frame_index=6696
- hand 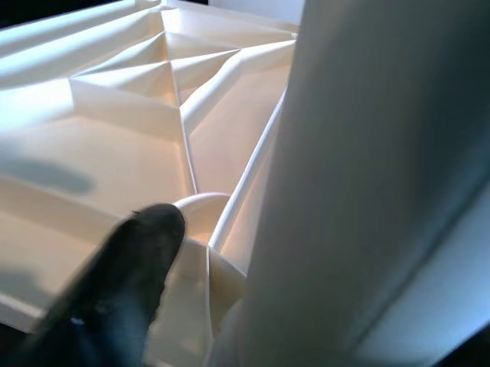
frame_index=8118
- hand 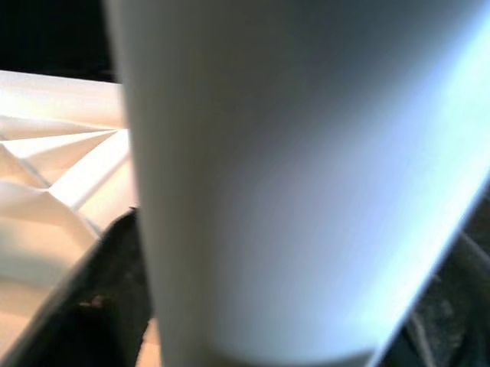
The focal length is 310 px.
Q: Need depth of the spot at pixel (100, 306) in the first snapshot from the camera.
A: 0.059 metres
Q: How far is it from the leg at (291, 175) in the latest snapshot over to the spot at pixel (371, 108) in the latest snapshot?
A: 0.023 metres
